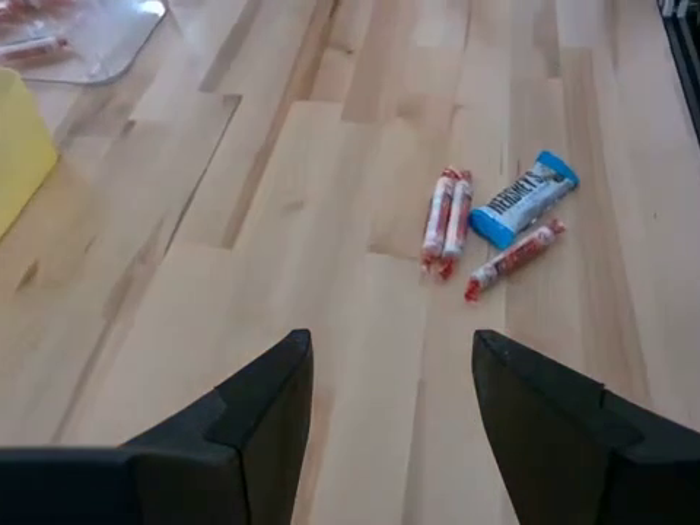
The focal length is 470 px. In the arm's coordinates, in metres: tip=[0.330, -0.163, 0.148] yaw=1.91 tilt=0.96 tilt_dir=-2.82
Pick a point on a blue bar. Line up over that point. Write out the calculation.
Blue bar: pixel (527, 200)
Spot straight below the gripper: (366, 479)
Error right in the image ≈ 0.107 m
Error up in the image ≈ 0.166 m
Image right, in the arm's axes = (cos(yaw), sin(yaw)) = (cos(1.91), sin(1.91)) = (-0.333, 0.943)
Image up, in the arm's axes = (-sin(yaw), cos(yaw)) = (-0.943, -0.333)
Move = error right × image right + error up × image up = 0.107 × (-0.333, 0.943) + 0.166 × (-0.943, -0.333) = (-0.192, 0.046) m
Goal = tip + move = (0.330, -0.163) + (-0.192, 0.046) = (0.138, -0.117) m
Distance to move = √((-0.192)² + 0.046²) = 0.197 m
Lined up to begin with (within 0.02 m)? 0.197 ≥ 0.02, so no
